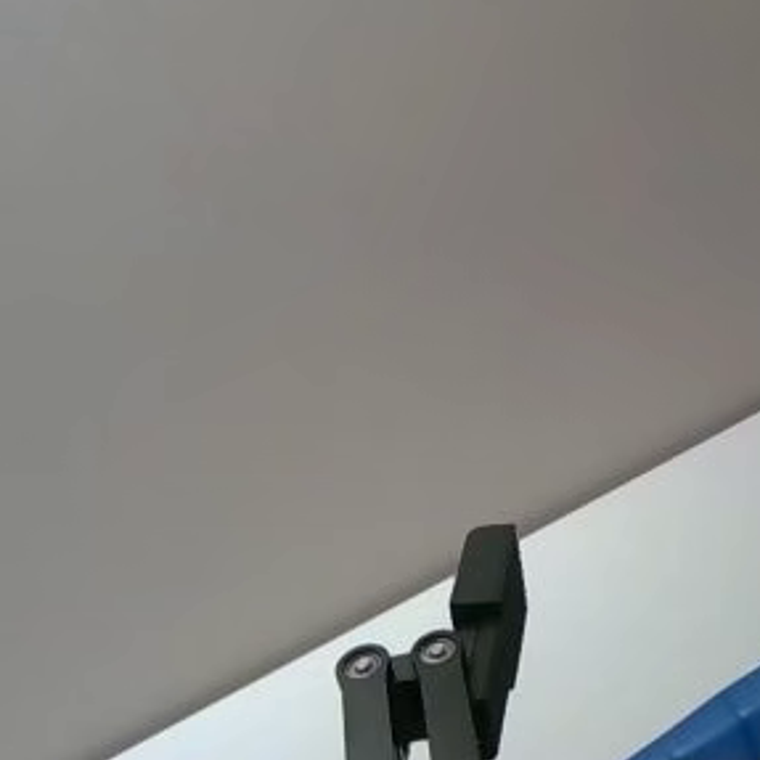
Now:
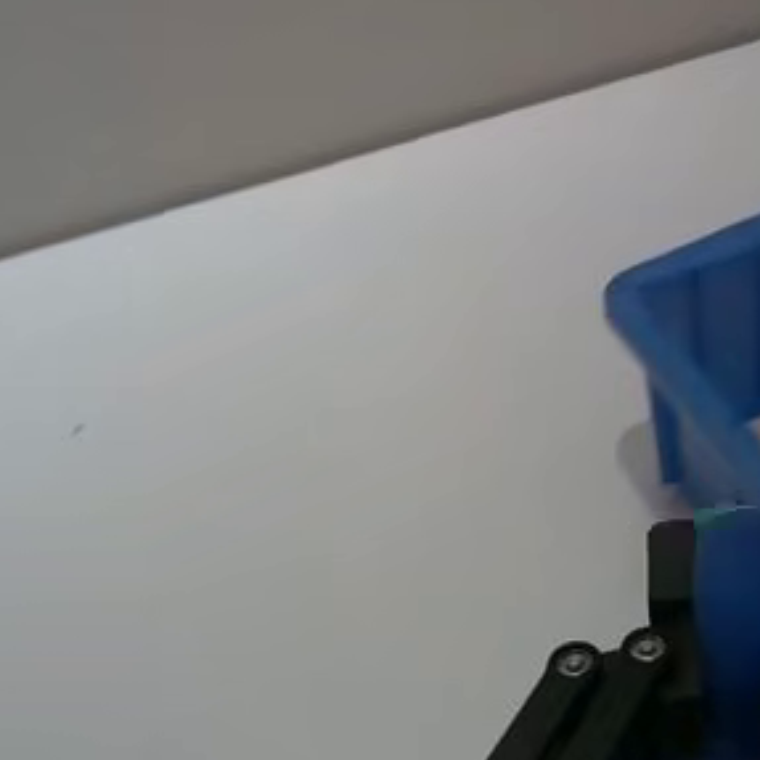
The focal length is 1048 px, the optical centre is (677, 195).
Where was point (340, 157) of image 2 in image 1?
[372, 611]
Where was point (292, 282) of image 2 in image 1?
out of view
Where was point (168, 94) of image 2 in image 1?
[194, 589]
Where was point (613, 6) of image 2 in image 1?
[620, 402]
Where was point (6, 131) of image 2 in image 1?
[41, 661]
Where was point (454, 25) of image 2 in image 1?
[465, 458]
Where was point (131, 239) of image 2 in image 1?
[166, 749]
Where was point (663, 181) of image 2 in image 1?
[685, 591]
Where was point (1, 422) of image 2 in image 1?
out of view
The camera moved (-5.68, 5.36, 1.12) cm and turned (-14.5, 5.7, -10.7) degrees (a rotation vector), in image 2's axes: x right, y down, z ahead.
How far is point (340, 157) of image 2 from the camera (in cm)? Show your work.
Same point in image 1: (372, 611)
Lens distortion: small
Without the rotation = (372, 611) rotated by (14.5, -5.7, 10.7) degrees = (230, 267)
Parallax in x = 230 − 340 = -110 px
Pixels from centre = 230 − 677 = -447 px
Depth = (focal length × move right − pixels from centre × move ahead) / parallax = (1048 × (-5.68) − (-447) × 1.12) / (-110) = (-5952.64 − (-500.64)) / (-110) = -5452 / (-110) = 49.6 cm
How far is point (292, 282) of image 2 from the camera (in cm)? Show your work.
Same point in image 1: out of view, so can't triangulate
Depth by eye ≈ 40.6 cm
